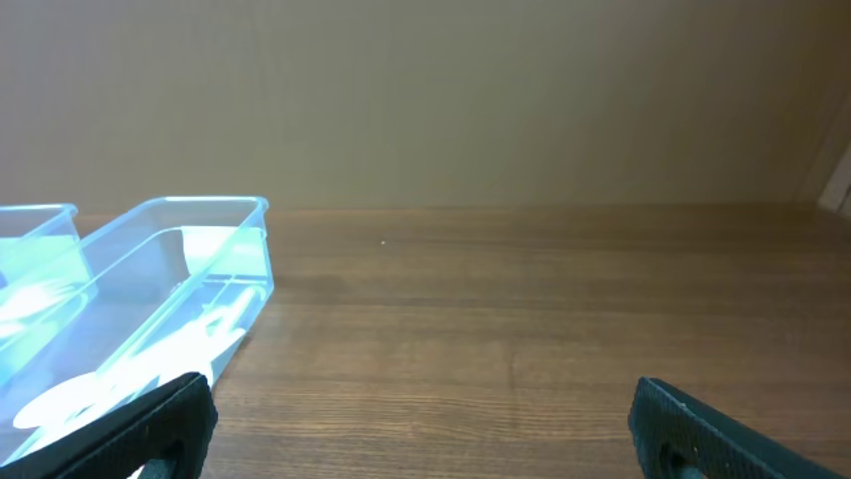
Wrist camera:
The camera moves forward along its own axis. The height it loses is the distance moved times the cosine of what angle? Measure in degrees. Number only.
61
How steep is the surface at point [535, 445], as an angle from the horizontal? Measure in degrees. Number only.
0
